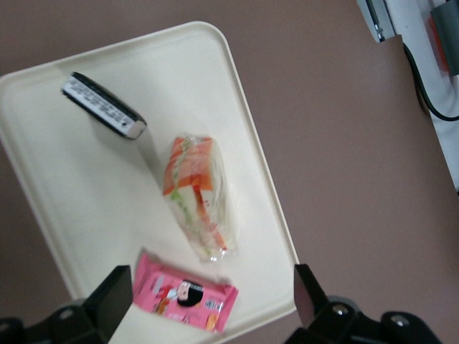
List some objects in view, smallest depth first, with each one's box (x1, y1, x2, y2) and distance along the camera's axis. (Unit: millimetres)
wrapped sandwich: [163, 136, 236, 261]; 231 mm
pink snack package: [133, 254, 238, 333]; 307 mm
white tray: [0, 22, 298, 344]; 319 mm

